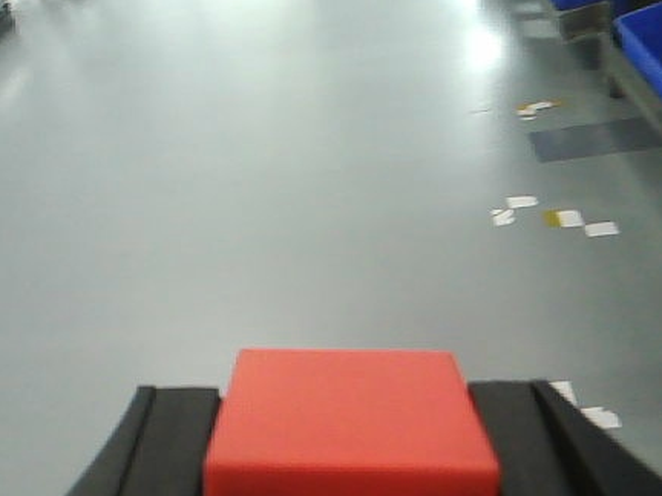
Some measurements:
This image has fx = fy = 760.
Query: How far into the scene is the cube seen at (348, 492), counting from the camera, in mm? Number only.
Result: 90
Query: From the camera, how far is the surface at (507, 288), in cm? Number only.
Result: 163.4
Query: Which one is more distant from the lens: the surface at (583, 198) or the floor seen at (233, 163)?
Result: floor seen at (233, 163)
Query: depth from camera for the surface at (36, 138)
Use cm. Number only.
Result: 267.8
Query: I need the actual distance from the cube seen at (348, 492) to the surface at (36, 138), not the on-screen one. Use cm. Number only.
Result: 281.9
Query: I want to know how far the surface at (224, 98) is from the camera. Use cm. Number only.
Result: 269.5
